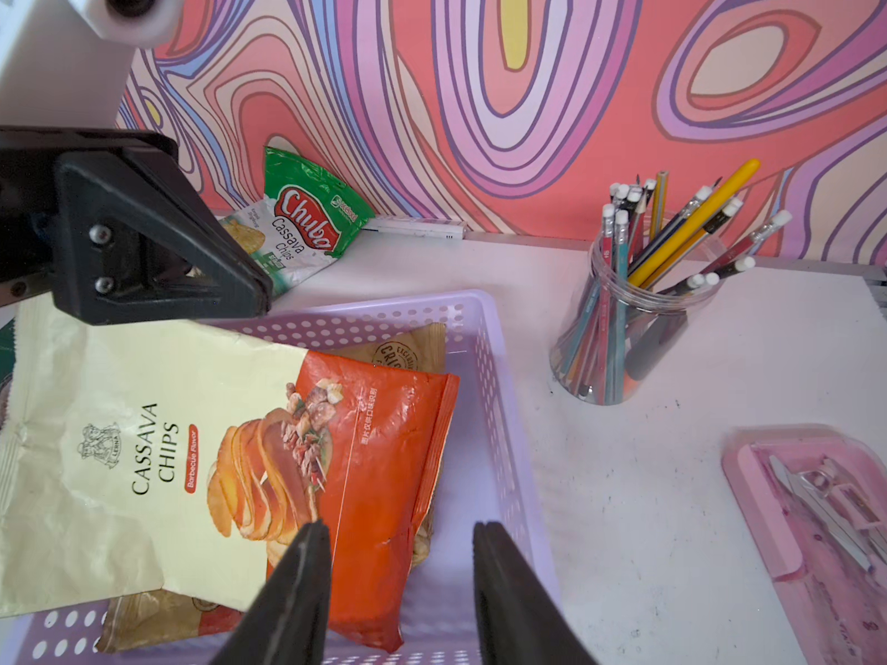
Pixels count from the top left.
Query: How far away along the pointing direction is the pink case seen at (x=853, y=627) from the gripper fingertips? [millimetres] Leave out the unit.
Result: 82
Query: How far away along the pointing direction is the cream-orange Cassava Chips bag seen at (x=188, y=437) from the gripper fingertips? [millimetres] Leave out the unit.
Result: 130
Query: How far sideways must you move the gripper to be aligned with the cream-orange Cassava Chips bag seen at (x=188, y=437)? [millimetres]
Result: left by 150
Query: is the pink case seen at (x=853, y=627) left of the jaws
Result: No
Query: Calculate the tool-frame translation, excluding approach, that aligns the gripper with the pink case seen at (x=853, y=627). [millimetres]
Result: right by 297, down by 189
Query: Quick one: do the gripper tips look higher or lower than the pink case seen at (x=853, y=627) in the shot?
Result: Higher
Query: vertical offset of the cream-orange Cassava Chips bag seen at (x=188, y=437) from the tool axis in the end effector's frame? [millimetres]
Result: down by 82
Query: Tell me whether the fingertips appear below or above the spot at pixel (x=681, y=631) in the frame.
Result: Above
